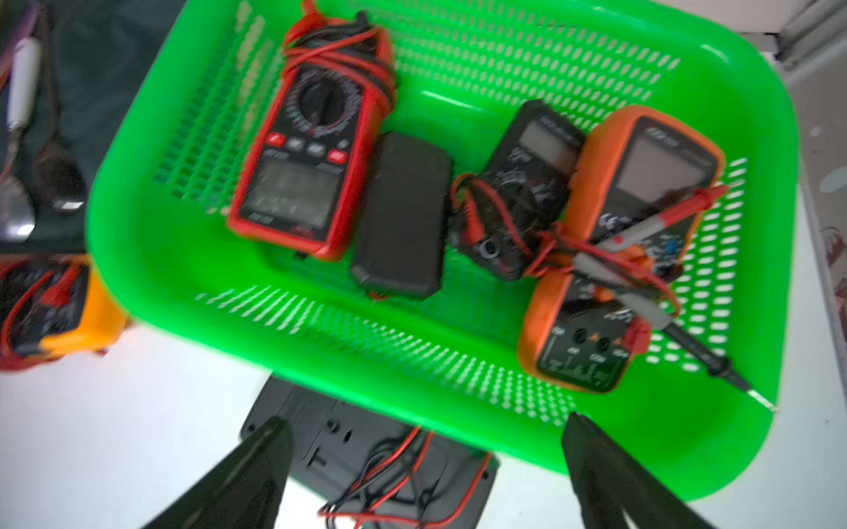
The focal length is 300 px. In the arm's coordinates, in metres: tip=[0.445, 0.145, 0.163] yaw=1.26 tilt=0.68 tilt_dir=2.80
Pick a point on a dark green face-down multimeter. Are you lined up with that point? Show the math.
Dark green face-down multimeter: pixel (366, 454)
Going straight down, the gripper lands at: (423, 393)
Offset right in the image ≈ -0.037 m
Offset up in the image ≈ -0.048 m
Image right, in the arm's axes = (cos(yaw), sin(yaw)) = (cos(1.26), sin(1.26)) = (0.306, 0.952)
Image up, in the arm's axes = (-sin(yaw), cos(yaw)) = (-0.952, 0.306)
Move = offset right × image right + offset up × image up = -0.037 × (0.306, 0.952) + (-0.048) × (-0.952, 0.306) = (0.034, -0.050) m
Target = tip + move = (0.445, 0.145) + (0.034, -0.050) = (0.479, 0.095) m
Length of the move = √(0.034² + (-0.050)²) = 0.060 m
Lined up (within 0.02 m)? 0.060 ≥ 0.02, so no
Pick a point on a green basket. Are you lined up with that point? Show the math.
Green basket: pixel (151, 284)
Going straight down, the gripper lands at: (423, 393)
Offset right in the image ≈ -0.147 m
Offset up in the image ≈ 0.051 m
Image right, in the arm's axes = (cos(yaw), sin(yaw)) = (cos(1.26), sin(1.26)) = (0.306, 0.952)
Image up, in the arm's axes = (-sin(yaw), cos(yaw)) = (-0.952, 0.306)
Move = offset right × image right + offset up × image up = -0.147 × (0.306, 0.952) + 0.051 × (-0.952, 0.306) = (-0.094, -0.124) m
Target = tip + move = (0.445, 0.145) + (-0.094, -0.124) = (0.351, 0.021) m
Length of the move = √((-0.094)² + (-0.124)²) = 0.156 m
Lined up (within 0.02 m)? 0.156 ≥ 0.02, so no
